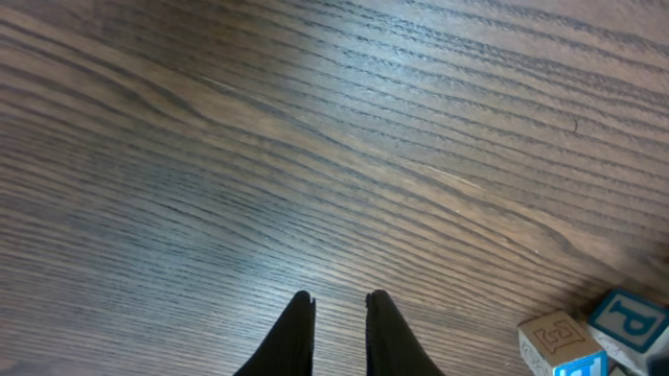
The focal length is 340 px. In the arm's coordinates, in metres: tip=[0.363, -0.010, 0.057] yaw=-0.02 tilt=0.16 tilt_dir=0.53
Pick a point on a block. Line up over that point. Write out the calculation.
Block: pixel (560, 351)
Where the gripper would land: (314, 211)
Gap right in the picture ≈ 0.129 m
Gap up in the picture ≈ -0.079 m
Picture right, in the arm's axes = (cos(yaw), sin(yaw)) = (cos(-0.02), sin(-0.02)) = (1.000, -0.020)
Picture up, in the arm's axes = (-sin(yaw), cos(yaw)) = (0.020, 1.000)
Move = gap right × picture right + gap up × picture up = 0.129 × (1.000, -0.020) + (-0.079) × (0.020, 1.000) = (0.127, -0.082) m
Target = tip + move = (0.363, -0.010) + (0.127, -0.082) = (0.490, -0.092) m
Distance to move = √(0.127² + (-0.082)²) = 0.151 m
Lined up before moving (within 0.02 m)? 0.151 ≥ 0.02, so no
